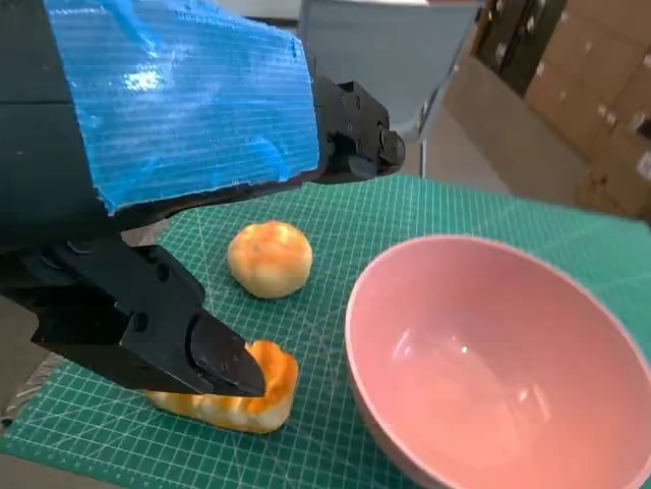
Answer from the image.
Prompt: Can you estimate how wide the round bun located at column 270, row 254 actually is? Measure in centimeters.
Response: Just about 7.5 centimeters.

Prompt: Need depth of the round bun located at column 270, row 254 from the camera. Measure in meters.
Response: Approximately 0.350 meters.

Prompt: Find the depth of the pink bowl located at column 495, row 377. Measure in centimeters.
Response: Depth: 32.7 centimeters.

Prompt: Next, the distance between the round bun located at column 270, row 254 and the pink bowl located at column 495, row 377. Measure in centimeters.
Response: Somewhere around 21.6 centimeters.

